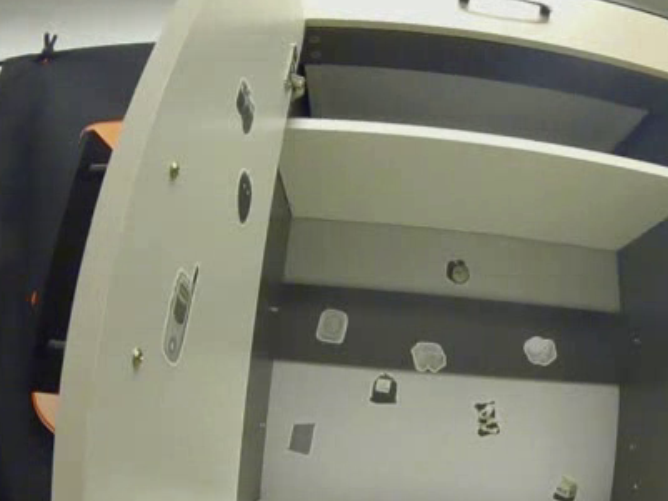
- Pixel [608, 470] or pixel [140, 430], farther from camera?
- Pixel [608, 470].
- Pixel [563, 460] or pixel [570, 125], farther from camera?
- Pixel [570, 125].
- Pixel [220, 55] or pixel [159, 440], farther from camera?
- Pixel [220, 55].
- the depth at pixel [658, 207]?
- 54.4 cm.
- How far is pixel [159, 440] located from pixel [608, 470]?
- 57.9 cm.
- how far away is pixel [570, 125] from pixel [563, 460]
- 52.9 cm.
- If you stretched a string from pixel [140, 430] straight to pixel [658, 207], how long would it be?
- 59.5 cm.
